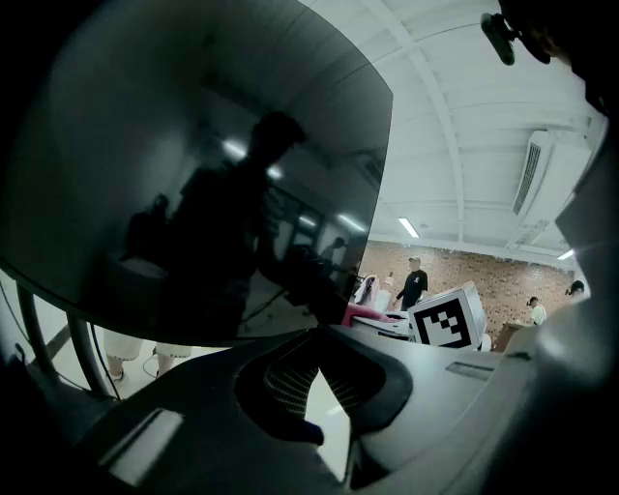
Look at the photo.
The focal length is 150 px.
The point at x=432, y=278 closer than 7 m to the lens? Yes.
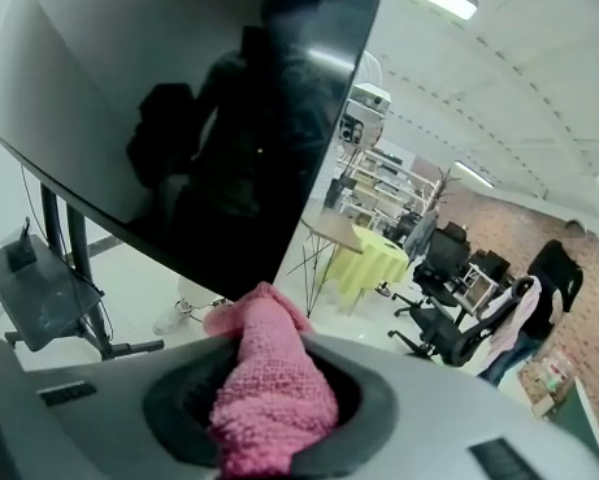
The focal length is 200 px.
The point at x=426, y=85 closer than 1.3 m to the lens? No.
